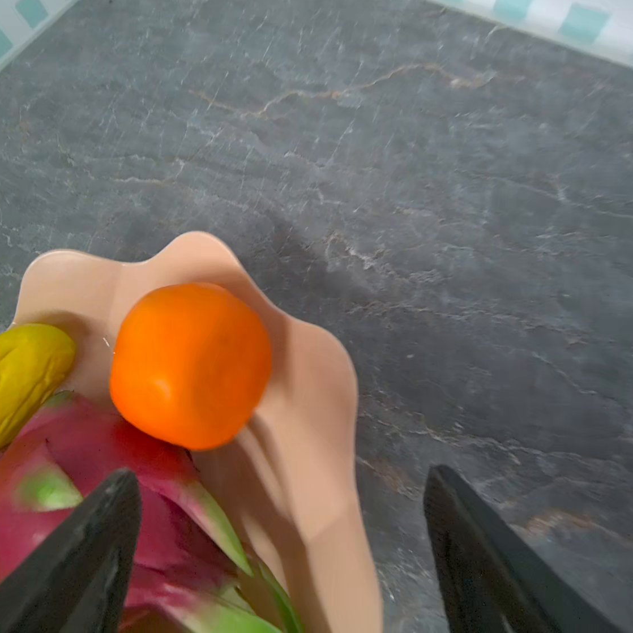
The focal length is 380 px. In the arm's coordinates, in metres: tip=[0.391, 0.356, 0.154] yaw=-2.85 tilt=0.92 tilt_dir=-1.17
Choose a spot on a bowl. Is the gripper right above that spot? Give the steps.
Bowl: pixel (278, 478)
Going straight down, the gripper lands at: (310, 484)
Gap right in the picture ≈ -0.018 m
Gap up in the picture ≈ 0.001 m
Picture right, in the arm's axes = (cos(yaw), sin(yaw)) = (cos(-2.85), sin(-2.85)) = (-0.958, -0.287)
Picture up, in the arm's axes = (-sin(yaw), cos(yaw)) = (0.287, -0.958)
Move = gap right × picture right + gap up × picture up = -0.018 × (-0.958, -0.287) + 0.001 × (0.287, -0.958) = (0.018, 0.004) m
New position = tip + move = (0.391, 0.356) + (0.018, 0.004) = (0.409, 0.360) m
Length of the move = √(0.018² + 0.004²) = 0.018 m
Lined up (within 0.02 m)? 0.018 < 0.02, so yes
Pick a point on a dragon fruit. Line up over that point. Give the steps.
Dragon fruit: pixel (78, 440)
Going straight down, the gripper lands at: (310, 484)
Gap right in the picture ≈ -0.099 m
Gap up in the picture ≈ 0.017 m
Picture right, in the arm's axes = (cos(yaw), sin(yaw)) = (cos(-2.85), sin(-2.85)) = (-0.958, -0.287)
Picture up, in the arm's axes = (-sin(yaw), cos(yaw)) = (0.287, -0.958)
Move = gap right × picture right + gap up × picture up = -0.099 × (-0.958, -0.287) + 0.017 × (0.287, -0.958) = (0.100, 0.012) m
New position = tip + move = (0.391, 0.356) + (0.100, 0.012) = (0.491, 0.368) m
Length of the move = √(0.100² + 0.012²) = 0.101 m
Lined up before moving (within 0.02 m)? 0.101 ≥ 0.02, so no
